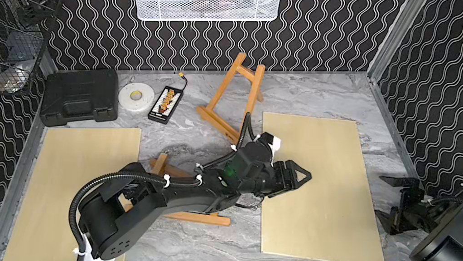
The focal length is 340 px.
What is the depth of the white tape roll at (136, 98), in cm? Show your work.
Physical size ~ 12.5 cm
Endpoints: (118, 98), (155, 98)
Size in the image = 155 - 118 = 37 px
Depth = focal length * physical size / size in the image = 340 * 12.5 / 37 = 114.9 cm
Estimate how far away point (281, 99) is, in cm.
115.8
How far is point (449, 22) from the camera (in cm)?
89.6
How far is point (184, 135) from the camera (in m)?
1.061
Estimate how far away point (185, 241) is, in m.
0.864
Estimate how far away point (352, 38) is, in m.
1.153
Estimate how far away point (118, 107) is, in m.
1.131
